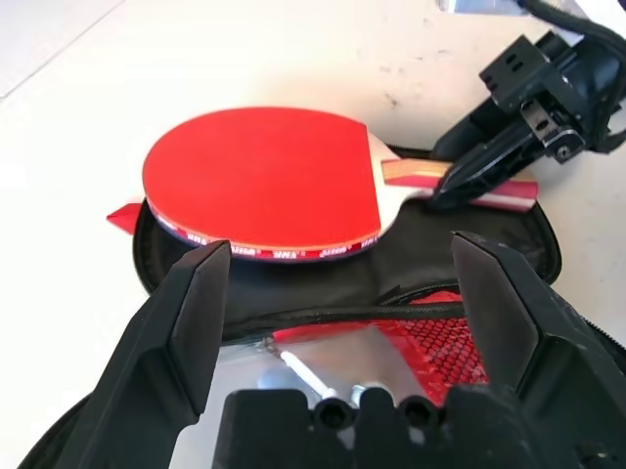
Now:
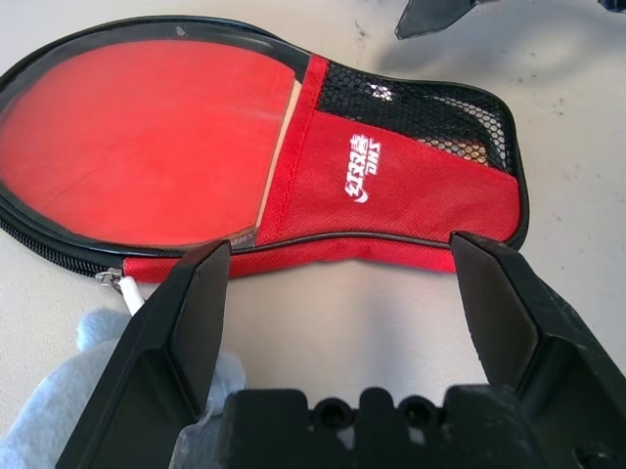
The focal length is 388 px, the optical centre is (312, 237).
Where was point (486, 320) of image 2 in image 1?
on the gripper
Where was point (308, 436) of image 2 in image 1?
on the gripper
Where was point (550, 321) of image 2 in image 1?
on the gripper
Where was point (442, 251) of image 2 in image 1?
hidden
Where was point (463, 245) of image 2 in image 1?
on the gripper
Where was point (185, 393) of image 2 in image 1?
on the gripper
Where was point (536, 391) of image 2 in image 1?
on the gripper
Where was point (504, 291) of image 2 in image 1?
on the gripper
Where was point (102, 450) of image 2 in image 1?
on the gripper
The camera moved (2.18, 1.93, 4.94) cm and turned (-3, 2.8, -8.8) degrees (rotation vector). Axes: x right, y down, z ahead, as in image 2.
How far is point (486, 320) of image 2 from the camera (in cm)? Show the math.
Match in image 1: it moves with the camera, so can't triangulate
Depth ≈ 9.8 cm
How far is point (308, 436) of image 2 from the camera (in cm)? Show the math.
Match in image 1: it moves with the camera, so can't triangulate
Depth ≈ 6.1 cm
